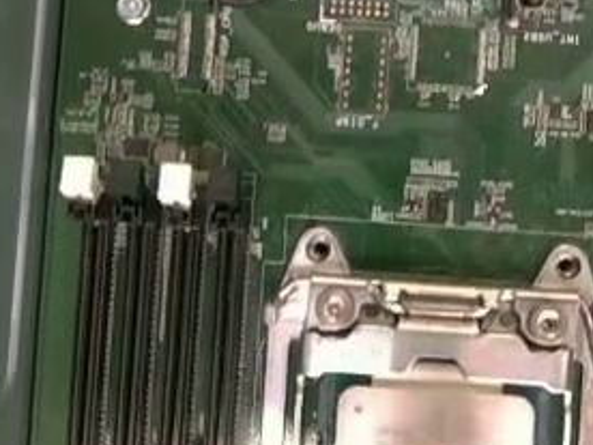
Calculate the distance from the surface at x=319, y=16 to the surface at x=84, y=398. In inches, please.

4.0in

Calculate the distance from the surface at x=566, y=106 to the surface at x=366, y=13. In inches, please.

2.0in

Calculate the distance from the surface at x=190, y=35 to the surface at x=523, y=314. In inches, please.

3.8in

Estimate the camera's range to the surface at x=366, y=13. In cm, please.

19.1cm

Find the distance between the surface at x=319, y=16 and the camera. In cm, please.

19.2cm

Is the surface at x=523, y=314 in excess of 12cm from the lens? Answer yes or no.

yes

